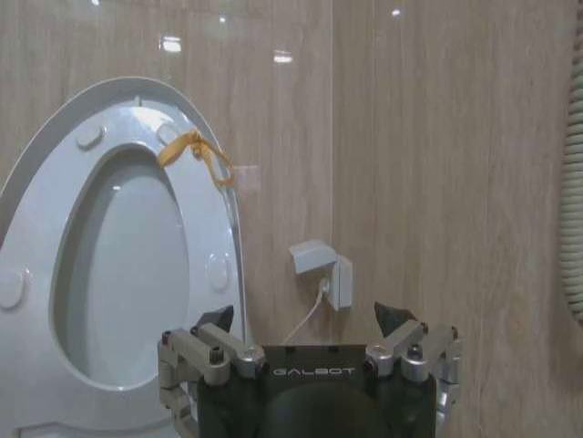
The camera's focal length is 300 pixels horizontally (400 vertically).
Estimate the camera's range to the spot at pixel <179, 147>. Roughly is fine. -> 52 centimetres
Is the spot at pixel <412, 36> in excess of 42 centimetres from the lens? (yes/no) -> yes
Camera distance of the spot at pixel <195, 127>? Roughly is fine. -> 55 centimetres
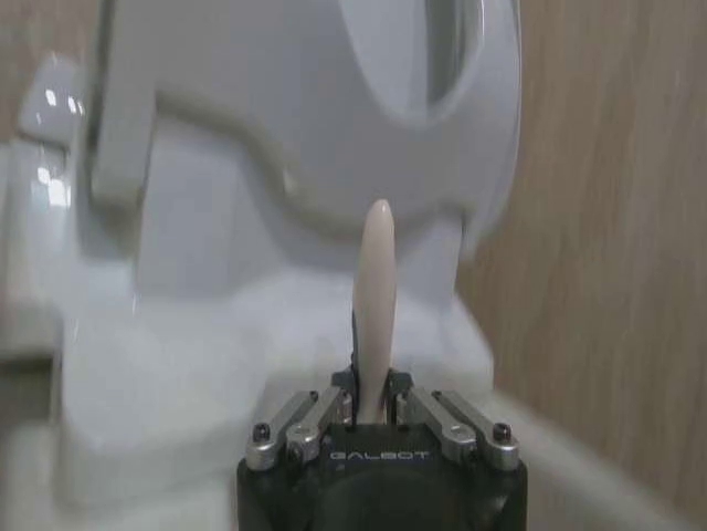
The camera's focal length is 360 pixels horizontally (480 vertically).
Estimate the camera's range to the spot at pixel <190, 362>. Roughly is fine. -> 21 centimetres
Is the spot at pixel <104, 398> in excess of 30 centimetres from the lens? (yes/no) -> no
Camera distance of the spot at pixel <438, 148>? Roughly is fine. -> 33 centimetres
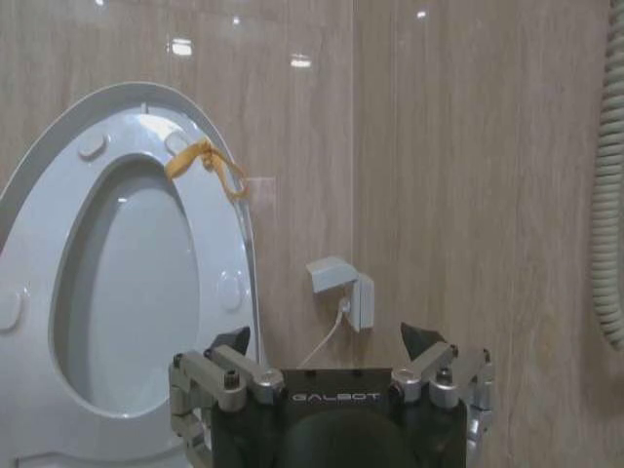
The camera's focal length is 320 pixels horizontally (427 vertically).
Estimate the camera's range to the spot at pixel <109, 176>. Roughly is fine. -> 52 centimetres
Is the spot at pixel <234, 55> in excess of 100 centimetres from the lens? (yes/no) -> no
Camera distance of the spot at pixel <77, 214>? Roughly is fine. -> 48 centimetres
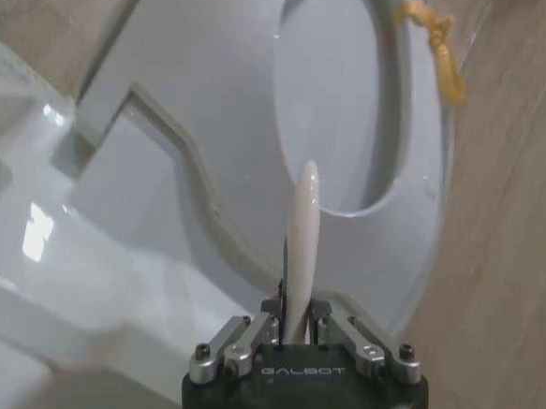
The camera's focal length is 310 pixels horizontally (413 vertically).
Estimate the camera's range to the spot at pixel <33, 11>. Roughly is fine. -> 44 centimetres
Is the spot at pixel <313, 325> in excess of 33 centimetres from the lens? (yes/no) -> no
Camera distance of the spot at pixel <456, 349>? Roughly is fine. -> 58 centimetres
